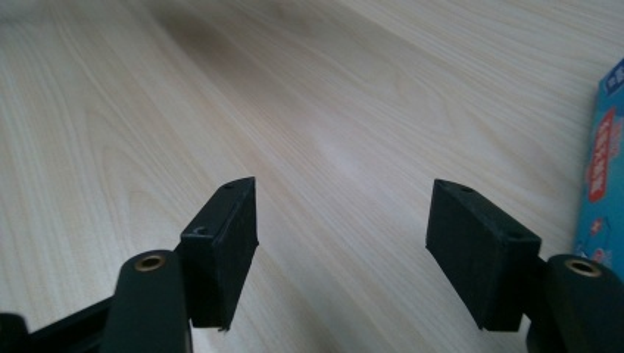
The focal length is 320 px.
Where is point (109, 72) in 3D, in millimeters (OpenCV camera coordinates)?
(-150, -77, 235)

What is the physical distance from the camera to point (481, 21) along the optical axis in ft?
0.862

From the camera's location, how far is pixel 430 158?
0.590 feet

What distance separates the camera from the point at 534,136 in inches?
7.38

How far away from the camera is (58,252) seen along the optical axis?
0.152 metres

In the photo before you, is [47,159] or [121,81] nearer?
[47,159]

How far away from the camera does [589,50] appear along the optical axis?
23.6 cm

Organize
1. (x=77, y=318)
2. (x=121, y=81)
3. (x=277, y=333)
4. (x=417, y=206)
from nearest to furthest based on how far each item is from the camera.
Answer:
(x=77, y=318)
(x=277, y=333)
(x=417, y=206)
(x=121, y=81)

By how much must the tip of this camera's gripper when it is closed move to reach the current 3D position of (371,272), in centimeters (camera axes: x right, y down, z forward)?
(1.8, 3.6, 3.0)

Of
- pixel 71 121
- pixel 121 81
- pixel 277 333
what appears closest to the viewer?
pixel 277 333

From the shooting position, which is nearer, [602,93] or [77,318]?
[77,318]

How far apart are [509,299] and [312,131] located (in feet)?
0.464

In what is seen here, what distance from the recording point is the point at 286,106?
20.8 cm

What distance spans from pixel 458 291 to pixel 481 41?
229 millimetres

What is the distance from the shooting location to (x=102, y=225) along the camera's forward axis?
16.0cm

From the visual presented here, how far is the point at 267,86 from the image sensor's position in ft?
0.724

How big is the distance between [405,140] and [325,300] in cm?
10.3

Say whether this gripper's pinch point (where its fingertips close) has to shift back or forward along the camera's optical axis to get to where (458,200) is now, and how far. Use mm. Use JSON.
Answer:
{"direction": "back", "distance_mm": 26}

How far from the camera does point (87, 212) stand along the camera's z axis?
0.540 feet

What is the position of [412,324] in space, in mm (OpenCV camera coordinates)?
(41, 60, 130)

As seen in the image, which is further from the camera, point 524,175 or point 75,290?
point 524,175

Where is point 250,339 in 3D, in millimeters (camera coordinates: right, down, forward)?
(-24, 65, 128)

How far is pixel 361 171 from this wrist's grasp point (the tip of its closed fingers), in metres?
0.066

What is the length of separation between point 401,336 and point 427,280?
0.027 meters

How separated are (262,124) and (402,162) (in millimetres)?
87

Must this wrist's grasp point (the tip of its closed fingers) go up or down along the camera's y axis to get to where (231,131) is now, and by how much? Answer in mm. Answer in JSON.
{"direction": "up", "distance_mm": 34}
